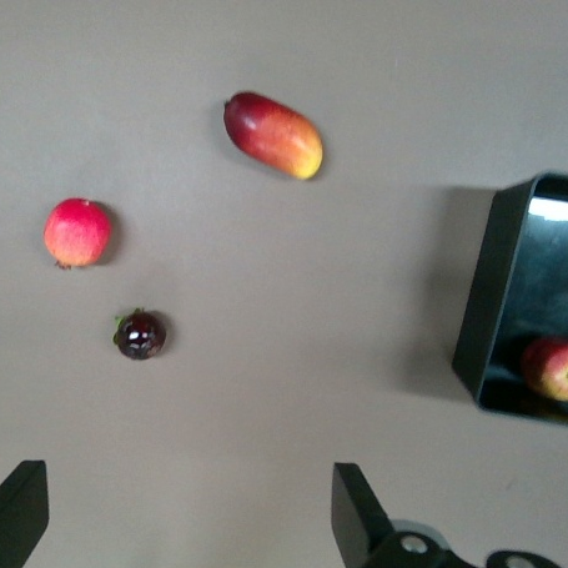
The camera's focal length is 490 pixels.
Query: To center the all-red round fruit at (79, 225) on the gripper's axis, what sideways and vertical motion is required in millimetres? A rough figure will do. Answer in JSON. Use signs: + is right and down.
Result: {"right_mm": -149, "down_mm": -118}
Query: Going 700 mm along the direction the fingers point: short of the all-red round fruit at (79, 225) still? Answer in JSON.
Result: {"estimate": false}
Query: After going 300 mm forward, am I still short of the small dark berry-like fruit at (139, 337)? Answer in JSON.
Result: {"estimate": true}
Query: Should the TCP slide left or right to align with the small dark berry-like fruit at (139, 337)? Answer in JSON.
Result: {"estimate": "left"}
